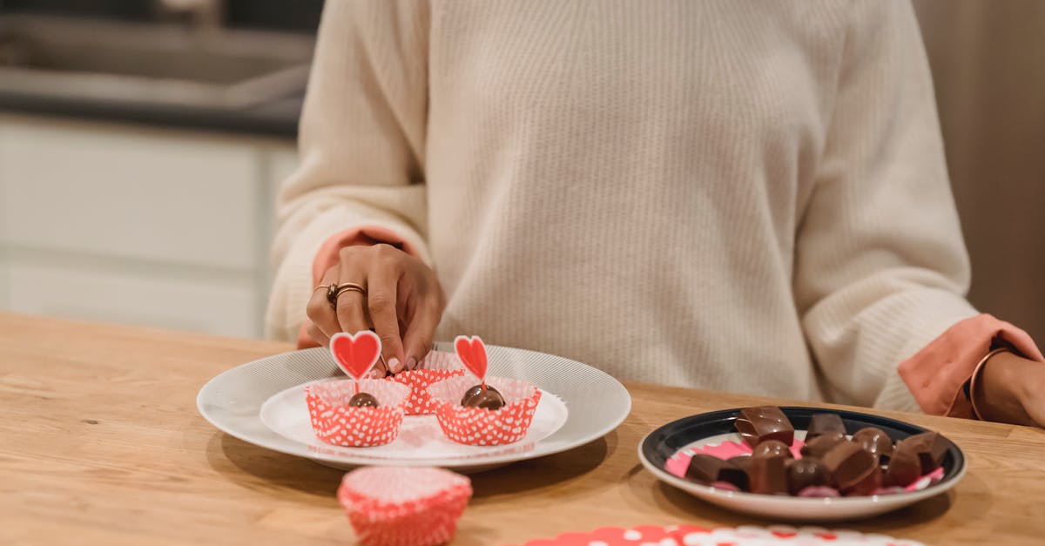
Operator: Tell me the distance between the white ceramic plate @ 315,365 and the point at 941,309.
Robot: 1.5 feet
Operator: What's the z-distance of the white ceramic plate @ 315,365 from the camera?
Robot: 4.1 feet
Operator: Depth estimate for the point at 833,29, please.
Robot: 4.6 feet
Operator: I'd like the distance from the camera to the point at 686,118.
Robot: 4.5 feet
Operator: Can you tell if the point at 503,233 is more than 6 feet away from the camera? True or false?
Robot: false
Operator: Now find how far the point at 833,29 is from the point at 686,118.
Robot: 0.5 feet
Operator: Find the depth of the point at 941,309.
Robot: 4.4 feet
